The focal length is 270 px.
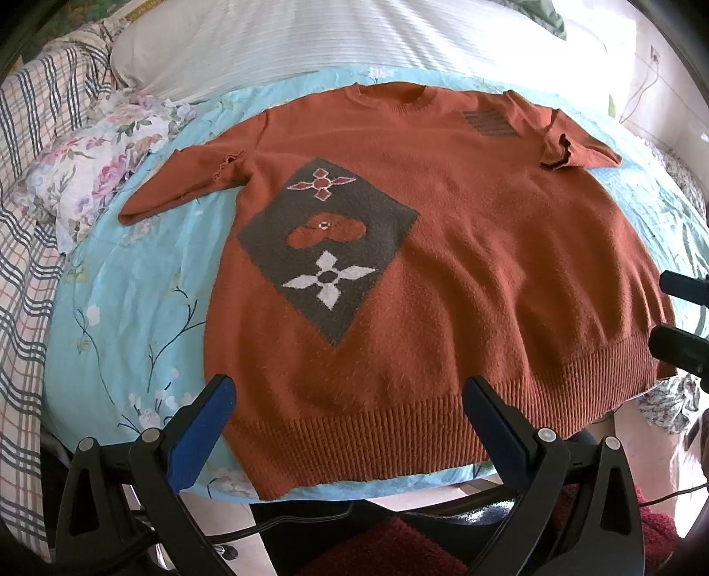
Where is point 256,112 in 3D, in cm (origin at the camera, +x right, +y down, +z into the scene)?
(-18.1, -35.9, 42.2)

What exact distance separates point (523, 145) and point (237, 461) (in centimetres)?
49.9

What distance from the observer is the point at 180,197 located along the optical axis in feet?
1.039

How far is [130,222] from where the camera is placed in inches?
12.53

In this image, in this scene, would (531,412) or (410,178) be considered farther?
(410,178)

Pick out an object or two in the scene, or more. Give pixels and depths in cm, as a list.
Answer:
- bed [132, 310]: 23.8 cm

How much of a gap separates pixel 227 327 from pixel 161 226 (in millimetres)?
213

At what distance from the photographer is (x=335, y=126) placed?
36.3 centimetres

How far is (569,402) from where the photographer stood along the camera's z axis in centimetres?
15.8

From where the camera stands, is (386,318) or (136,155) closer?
(386,318)

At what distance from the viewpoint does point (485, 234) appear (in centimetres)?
24.4

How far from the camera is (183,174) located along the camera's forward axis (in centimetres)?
33.4

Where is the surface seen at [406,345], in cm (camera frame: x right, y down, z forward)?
(4.2, 3.6, 19.8)

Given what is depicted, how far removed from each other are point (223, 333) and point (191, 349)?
0.113 ft

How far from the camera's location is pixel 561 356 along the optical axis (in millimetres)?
174

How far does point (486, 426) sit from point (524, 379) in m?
0.123

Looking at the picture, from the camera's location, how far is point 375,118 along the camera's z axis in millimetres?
369

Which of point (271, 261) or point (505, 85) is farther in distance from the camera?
point (505, 85)
